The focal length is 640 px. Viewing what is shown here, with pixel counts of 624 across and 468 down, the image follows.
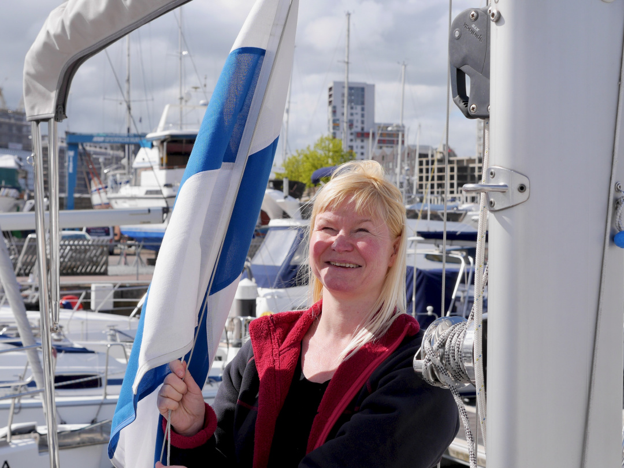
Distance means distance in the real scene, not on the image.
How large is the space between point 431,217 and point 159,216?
1845cm

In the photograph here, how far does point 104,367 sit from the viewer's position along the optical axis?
766 cm

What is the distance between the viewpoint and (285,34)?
2.03 m

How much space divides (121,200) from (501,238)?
3087 cm

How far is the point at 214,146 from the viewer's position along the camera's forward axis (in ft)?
6.47

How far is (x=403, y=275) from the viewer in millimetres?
2113

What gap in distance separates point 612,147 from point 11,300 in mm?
4002

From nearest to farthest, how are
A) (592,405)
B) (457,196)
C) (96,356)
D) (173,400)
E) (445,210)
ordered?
1. (592,405)
2. (173,400)
3. (445,210)
4. (96,356)
5. (457,196)

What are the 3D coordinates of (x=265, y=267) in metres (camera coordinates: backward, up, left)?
(-12.07, -0.63, 0.88)

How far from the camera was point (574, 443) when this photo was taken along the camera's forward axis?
1340mm

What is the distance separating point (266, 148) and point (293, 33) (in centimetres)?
38

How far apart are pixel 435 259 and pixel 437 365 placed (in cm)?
1174

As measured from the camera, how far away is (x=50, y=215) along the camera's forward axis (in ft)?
9.05

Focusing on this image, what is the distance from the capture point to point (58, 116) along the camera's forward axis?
2647mm

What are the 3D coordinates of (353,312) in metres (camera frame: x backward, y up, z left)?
(-2.03, -0.25, -0.13)

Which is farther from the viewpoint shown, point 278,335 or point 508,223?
point 278,335

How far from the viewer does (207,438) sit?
1.97 meters

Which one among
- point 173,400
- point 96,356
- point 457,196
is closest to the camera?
point 173,400

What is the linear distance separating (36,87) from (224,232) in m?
1.22

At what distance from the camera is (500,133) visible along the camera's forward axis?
138 centimetres

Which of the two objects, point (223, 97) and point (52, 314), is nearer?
point (223, 97)

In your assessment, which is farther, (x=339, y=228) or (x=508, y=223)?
(x=339, y=228)

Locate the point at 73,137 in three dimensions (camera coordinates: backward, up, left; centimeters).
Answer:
(-2954, 447, 1109)
